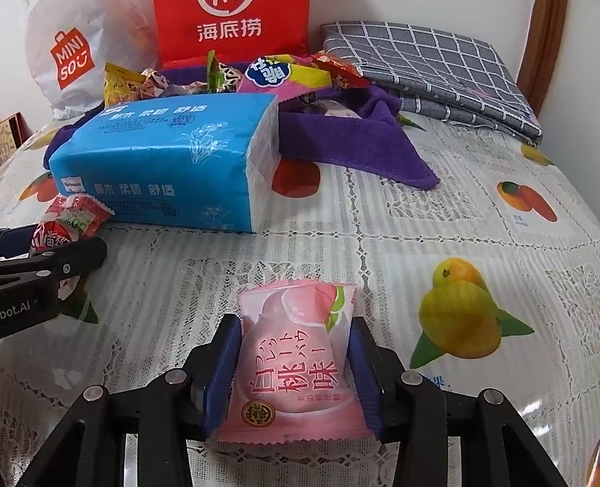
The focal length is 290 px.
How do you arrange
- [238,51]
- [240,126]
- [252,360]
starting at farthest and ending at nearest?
1. [238,51]
2. [240,126]
3. [252,360]

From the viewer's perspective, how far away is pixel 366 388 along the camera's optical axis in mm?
79

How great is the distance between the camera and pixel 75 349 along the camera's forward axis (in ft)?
0.344

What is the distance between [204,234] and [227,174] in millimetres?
44

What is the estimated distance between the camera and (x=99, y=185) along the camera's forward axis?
0.147 m

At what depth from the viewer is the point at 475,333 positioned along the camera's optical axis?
0.121 metres

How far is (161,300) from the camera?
131 millimetres

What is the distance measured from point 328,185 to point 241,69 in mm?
268

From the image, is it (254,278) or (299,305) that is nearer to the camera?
(299,305)

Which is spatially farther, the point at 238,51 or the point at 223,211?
the point at 238,51

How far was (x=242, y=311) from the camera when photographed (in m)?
0.116

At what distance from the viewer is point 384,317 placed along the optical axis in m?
0.129

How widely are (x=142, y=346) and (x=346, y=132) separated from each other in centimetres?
19.1

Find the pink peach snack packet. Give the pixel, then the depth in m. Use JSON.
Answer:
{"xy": [295, 371], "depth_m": 0.094}

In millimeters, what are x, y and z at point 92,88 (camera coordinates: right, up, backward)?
(-334, 255, -318)

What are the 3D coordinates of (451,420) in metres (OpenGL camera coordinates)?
(0.043, -0.050, -0.061)

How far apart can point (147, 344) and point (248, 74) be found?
21.2 centimetres

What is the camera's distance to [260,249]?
0.515 feet
